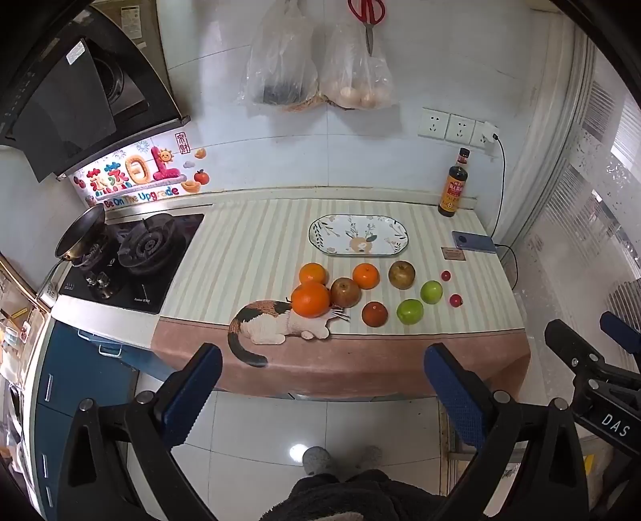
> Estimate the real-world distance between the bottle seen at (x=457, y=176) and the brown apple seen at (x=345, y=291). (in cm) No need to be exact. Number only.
50
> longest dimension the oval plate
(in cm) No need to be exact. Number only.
28
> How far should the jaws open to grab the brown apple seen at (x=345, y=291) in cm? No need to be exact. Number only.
7
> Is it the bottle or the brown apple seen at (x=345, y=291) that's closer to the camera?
brown apple
